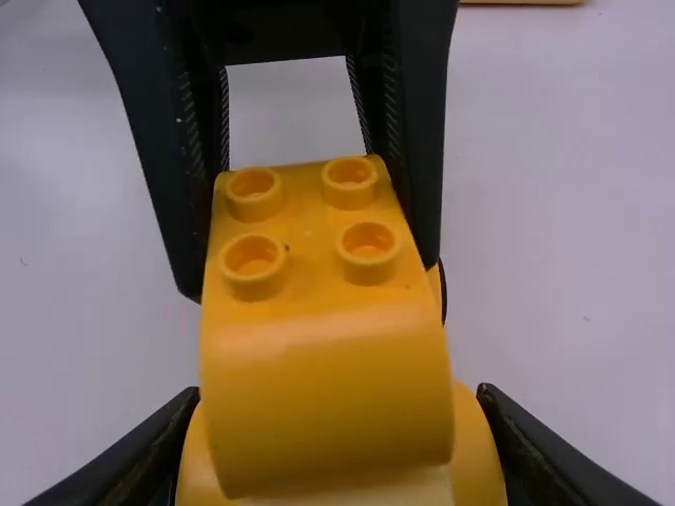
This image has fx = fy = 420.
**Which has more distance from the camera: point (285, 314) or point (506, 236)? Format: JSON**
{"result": "point (506, 236)"}

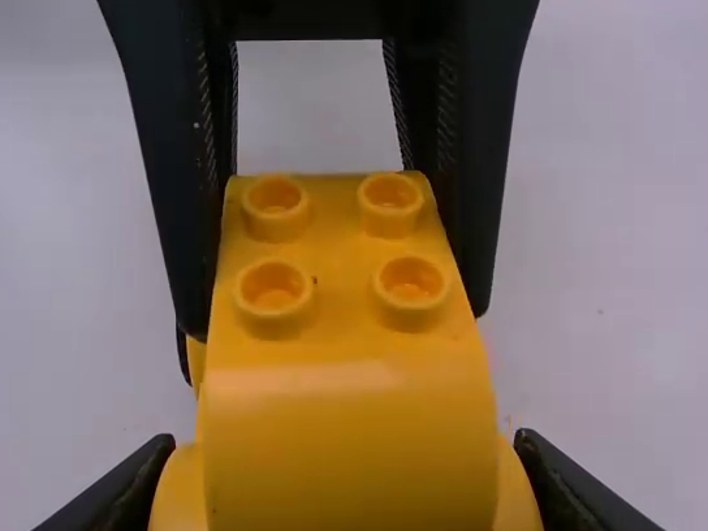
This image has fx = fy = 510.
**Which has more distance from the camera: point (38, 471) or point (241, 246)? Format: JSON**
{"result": "point (38, 471)"}

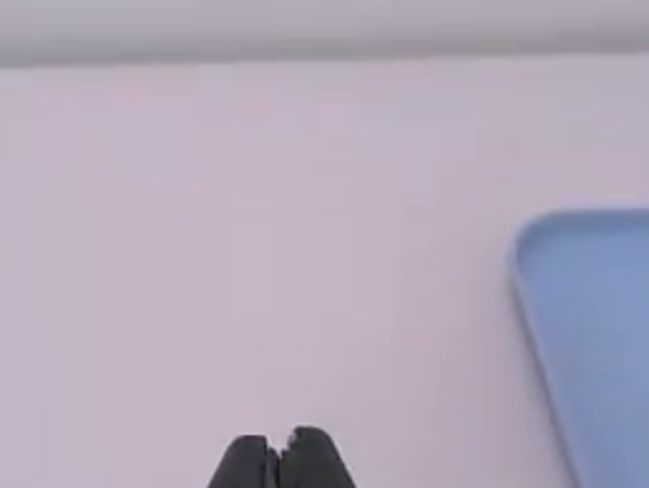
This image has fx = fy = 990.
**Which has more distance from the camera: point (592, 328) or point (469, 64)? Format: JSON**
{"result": "point (469, 64)"}

